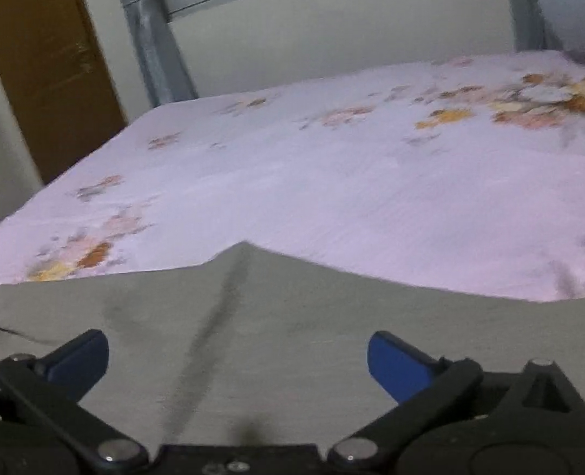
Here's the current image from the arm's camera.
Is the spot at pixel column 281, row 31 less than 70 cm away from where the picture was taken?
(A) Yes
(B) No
B
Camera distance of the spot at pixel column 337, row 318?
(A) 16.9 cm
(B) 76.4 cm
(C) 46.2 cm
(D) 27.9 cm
D
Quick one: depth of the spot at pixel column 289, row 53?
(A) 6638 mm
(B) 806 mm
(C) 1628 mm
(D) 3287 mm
C
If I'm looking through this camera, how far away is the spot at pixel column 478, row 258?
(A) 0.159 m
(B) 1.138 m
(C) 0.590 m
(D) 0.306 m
D
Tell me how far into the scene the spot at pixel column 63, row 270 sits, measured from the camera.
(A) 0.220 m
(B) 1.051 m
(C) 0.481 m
C
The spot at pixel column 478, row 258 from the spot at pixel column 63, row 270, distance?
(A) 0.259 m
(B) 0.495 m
B
